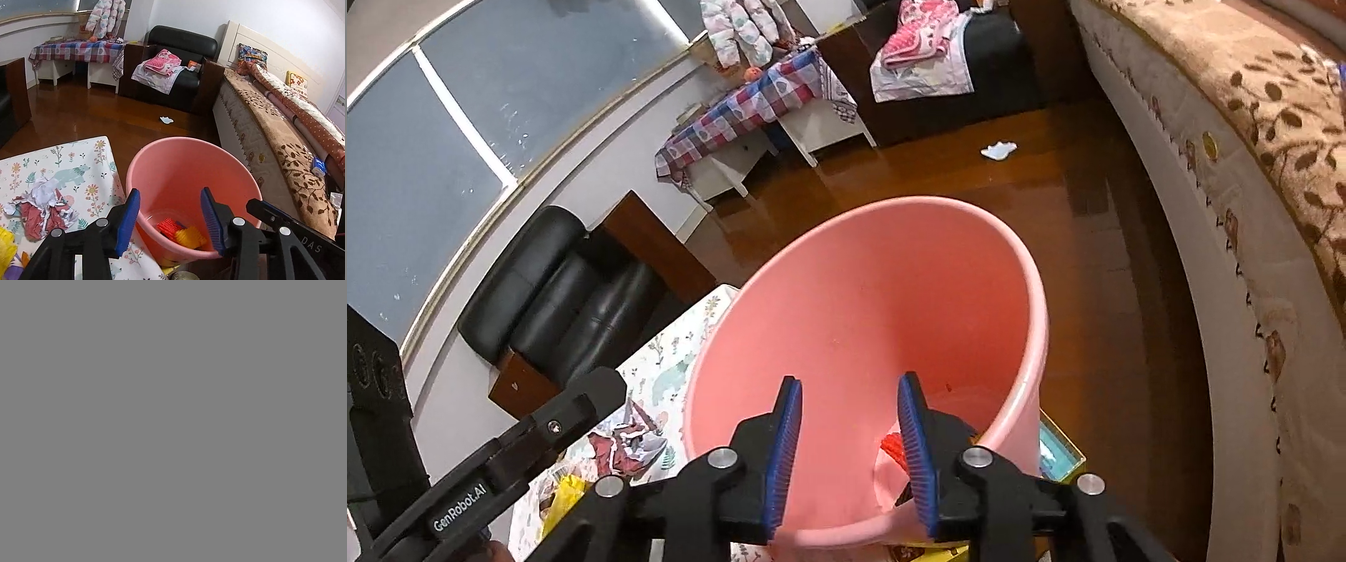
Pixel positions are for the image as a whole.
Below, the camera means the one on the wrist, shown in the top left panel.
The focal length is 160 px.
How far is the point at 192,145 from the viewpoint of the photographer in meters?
0.317

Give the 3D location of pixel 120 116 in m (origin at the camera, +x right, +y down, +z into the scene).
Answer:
(-0.425, -0.197, 1.269)

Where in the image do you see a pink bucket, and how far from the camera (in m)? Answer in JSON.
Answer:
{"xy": [186, 157], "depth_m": 0.327}

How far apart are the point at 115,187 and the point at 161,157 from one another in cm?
10.8

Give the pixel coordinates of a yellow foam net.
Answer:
(191, 237)

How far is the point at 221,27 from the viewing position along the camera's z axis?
62.51 inches

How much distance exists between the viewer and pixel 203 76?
131.3 centimetres

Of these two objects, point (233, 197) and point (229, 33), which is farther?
point (229, 33)

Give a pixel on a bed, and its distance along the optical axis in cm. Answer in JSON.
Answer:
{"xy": [290, 141], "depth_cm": 51.3}

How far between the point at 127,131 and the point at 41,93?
1.254 metres

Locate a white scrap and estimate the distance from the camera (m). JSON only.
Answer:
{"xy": [166, 119], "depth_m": 1.359}

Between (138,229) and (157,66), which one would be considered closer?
(138,229)

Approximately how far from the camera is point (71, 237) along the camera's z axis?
0.200 ft

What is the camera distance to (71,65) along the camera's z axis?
1.685 m

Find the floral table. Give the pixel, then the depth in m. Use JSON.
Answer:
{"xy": [89, 163], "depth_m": 0.247}

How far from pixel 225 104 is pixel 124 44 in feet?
3.458

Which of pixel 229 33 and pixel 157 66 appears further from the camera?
pixel 229 33

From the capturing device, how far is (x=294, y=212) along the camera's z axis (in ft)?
1.058

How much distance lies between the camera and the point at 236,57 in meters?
1.656

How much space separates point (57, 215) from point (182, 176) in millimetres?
267

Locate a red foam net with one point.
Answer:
[168,227]

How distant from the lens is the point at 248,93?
92.2 centimetres

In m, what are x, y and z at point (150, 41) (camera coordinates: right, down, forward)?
(-0.250, -1.169, 1.636)
